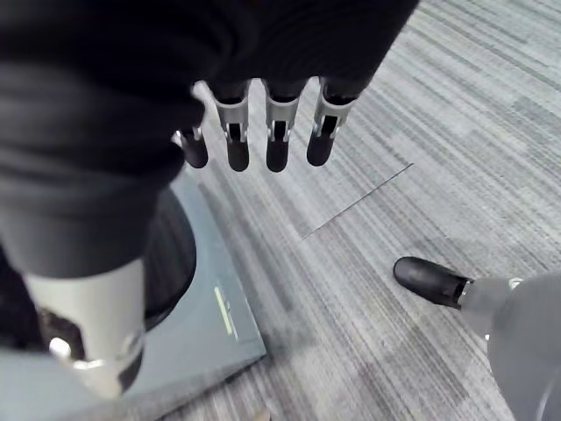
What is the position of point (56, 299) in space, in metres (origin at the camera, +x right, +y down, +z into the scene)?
(-0.057, 0.019, 0.072)

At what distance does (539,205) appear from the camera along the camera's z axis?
469 mm

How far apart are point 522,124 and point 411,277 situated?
0.37 m

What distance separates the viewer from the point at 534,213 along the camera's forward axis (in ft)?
1.54

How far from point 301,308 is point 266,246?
16.0cm

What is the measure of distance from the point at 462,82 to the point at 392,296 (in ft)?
1.58

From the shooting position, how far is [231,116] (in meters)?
0.16

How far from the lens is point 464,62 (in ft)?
1.98

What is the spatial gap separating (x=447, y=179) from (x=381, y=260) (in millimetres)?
203

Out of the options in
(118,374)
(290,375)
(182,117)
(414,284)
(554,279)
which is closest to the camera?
(182,117)

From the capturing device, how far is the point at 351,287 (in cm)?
54.0

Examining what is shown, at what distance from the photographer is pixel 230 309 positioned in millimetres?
526

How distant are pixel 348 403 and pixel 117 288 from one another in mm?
541

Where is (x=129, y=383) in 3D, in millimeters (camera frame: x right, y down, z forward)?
(-56, 61, 106)

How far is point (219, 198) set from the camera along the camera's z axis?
2.464ft

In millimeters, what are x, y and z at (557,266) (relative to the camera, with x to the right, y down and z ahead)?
(450, 63, 432)

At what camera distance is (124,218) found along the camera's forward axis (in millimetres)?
66

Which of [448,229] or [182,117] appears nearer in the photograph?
[182,117]

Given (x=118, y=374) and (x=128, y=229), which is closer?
(x=128, y=229)

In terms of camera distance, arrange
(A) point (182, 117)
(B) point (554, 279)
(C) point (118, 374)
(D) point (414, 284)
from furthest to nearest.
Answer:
(D) point (414, 284) → (B) point (554, 279) → (C) point (118, 374) → (A) point (182, 117)

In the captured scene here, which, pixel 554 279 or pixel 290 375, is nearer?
pixel 554 279

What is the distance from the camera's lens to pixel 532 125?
514 millimetres

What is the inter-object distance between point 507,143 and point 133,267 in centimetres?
67.4
